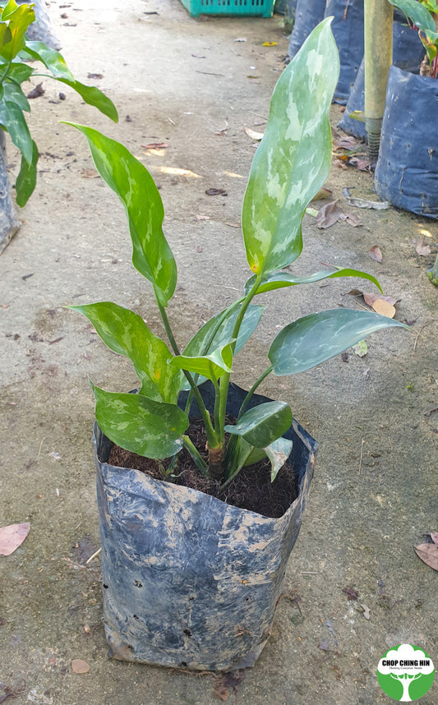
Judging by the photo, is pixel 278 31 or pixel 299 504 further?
pixel 278 31

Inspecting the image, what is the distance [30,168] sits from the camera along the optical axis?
74.4 inches

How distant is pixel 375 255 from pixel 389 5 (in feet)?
3.73

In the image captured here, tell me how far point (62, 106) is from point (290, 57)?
5.03ft

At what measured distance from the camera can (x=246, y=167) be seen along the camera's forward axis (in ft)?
10.2

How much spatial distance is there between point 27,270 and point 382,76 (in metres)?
1.82

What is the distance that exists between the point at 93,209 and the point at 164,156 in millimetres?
586

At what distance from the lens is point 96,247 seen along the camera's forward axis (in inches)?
99.1

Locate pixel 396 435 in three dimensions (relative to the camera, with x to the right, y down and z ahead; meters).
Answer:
(0.50, 0.23, 1.85)

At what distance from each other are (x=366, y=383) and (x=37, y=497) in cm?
103

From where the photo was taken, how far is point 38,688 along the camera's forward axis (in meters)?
1.26

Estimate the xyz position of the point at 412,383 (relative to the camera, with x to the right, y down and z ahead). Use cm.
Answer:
(60, 10, 201)

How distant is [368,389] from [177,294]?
2.49 ft

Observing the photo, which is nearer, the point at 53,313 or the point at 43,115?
the point at 53,313

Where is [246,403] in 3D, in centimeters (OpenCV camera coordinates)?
(5, 9, 119)

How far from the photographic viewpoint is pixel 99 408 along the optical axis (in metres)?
0.97

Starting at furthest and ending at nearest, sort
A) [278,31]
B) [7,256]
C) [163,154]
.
[278,31]
[163,154]
[7,256]

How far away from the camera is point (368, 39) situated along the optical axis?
2.93 m

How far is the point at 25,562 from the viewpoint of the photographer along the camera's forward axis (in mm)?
1482

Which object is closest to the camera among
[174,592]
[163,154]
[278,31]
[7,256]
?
[174,592]

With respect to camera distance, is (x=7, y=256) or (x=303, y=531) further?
(x=7, y=256)

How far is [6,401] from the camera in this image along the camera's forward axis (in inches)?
73.9

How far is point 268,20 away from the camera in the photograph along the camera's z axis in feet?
16.2
